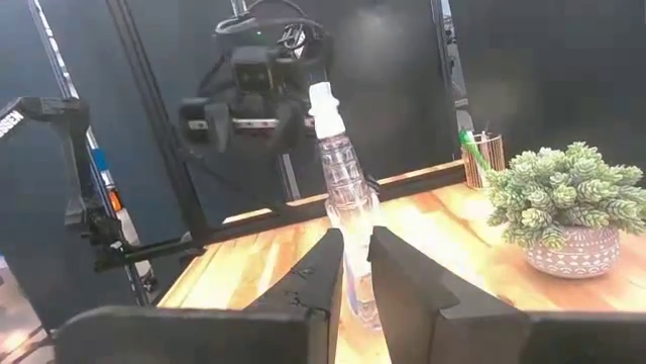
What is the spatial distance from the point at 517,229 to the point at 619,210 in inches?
3.51

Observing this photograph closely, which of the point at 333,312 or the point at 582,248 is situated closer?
the point at 333,312

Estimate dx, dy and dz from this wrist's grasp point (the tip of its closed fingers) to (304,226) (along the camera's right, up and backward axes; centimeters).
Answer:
(-5.6, -7.8, -63.1)

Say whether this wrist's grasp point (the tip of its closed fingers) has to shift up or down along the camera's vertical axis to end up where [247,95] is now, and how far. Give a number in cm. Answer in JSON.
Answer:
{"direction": "up", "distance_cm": 12.7}

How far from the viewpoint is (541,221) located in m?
0.324

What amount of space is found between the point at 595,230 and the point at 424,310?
0.362 meters

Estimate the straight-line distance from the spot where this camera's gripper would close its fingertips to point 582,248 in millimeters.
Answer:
341

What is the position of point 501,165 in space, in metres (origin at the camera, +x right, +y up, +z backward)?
(0.375, 0.040, -0.691)

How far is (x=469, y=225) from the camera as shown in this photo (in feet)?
1.784

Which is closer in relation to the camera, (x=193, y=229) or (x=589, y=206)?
(x=589, y=206)

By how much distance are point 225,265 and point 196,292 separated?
3.53 inches

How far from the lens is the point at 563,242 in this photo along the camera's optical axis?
327mm

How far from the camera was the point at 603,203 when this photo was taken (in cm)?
30.9

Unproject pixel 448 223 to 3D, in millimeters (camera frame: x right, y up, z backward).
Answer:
(218, -70, -573)

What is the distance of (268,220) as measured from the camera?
0.781 metres

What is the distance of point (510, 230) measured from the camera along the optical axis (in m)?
0.373

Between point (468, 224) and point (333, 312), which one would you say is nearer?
point (333, 312)

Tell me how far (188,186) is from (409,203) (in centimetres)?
50.2

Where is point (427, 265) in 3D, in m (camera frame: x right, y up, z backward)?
(0.024, -0.019, -0.078)

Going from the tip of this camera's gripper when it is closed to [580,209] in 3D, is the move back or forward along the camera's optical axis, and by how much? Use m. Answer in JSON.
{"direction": "forward", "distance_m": 0.210}

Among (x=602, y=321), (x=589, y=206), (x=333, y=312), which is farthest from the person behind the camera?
(x=589, y=206)

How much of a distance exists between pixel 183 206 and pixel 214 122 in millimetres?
439

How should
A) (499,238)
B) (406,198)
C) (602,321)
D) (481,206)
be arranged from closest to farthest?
(602,321) → (499,238) → (481,206) → (406,198)

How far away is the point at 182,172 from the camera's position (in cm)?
74.2

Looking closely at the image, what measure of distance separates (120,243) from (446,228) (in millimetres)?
762

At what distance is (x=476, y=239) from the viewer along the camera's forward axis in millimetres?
499

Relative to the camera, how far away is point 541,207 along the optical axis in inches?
13.11
